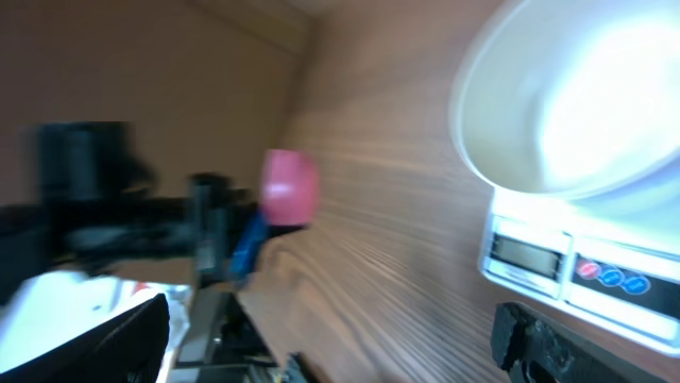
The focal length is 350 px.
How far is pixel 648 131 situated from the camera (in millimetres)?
229

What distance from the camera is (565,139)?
10.93 inches

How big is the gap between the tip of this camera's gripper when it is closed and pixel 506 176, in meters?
0.229

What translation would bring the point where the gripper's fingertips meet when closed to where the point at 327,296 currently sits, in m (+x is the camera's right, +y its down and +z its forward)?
(-0.014, 0.141, 0.483)

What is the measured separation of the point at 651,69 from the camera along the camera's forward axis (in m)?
0.234

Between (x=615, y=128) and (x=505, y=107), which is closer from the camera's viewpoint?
(x=615, y=128)

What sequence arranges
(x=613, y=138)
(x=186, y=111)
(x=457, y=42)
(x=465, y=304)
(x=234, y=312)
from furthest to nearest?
1. (x=234, y=312)
2. (x=186, y=111)
3. (x=457, y=42)
4. (x=465, y=304)
5. (x=613, y=138)

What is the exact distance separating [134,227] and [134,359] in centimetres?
24.9

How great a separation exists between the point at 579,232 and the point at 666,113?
3.82 inches

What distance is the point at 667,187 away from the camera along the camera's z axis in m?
0.220

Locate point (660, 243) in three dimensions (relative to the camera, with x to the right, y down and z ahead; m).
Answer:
(0.214, 0.034, 0.226)

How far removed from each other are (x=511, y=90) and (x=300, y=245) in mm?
502

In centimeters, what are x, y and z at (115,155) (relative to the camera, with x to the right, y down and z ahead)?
(-19.0, -3.0, 29.4)

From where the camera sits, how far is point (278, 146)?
0.933m

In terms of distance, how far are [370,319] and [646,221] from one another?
336mm

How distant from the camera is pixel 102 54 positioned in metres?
0.722

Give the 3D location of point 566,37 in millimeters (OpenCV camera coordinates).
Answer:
(187, -124, 277)

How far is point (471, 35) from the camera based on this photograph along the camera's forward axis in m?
0.437

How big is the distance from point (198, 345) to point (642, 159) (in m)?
2.535

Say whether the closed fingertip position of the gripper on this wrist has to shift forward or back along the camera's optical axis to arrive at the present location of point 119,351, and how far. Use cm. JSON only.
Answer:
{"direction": "back", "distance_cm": 2.1}

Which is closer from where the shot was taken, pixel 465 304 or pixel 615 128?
pixel 615 128

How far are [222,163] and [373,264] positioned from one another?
53.6cm

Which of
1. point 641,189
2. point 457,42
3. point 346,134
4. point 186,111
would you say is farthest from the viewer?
point 186,111

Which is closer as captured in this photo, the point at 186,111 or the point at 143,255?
the point at 143,255

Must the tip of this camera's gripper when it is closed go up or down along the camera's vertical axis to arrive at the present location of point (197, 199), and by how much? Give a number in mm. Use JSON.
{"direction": "up", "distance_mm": 28}

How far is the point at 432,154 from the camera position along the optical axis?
44.8 cm

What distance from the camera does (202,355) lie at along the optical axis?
7.490 feet
